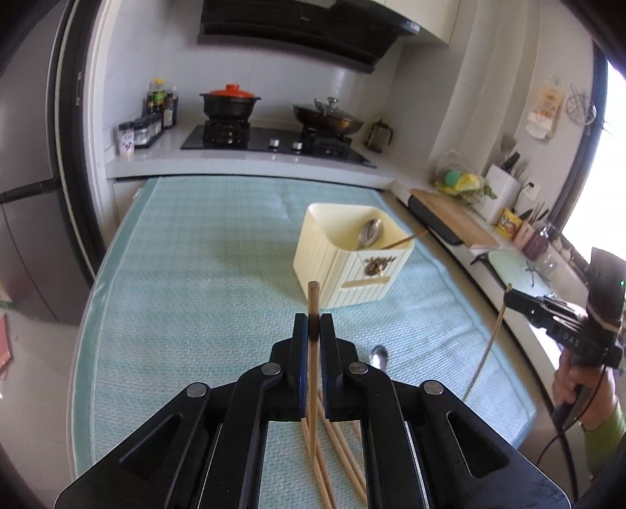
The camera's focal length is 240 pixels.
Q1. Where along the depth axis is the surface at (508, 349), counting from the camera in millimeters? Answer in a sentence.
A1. The range from the camera to the surface at (508, 349) is 405 mm.

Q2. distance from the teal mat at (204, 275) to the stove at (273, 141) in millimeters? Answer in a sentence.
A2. The 3D distance between the teal mat at (204, 275) and the stove at (273, 141) comes to 605 mm.

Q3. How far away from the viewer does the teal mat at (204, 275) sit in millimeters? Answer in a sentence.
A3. In this image, the depth of the teal mat at (204, 275) is roughly 385 mm.

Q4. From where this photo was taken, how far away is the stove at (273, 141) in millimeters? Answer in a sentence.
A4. The range from the camera to the stove at (273, 141) is 788 mm.

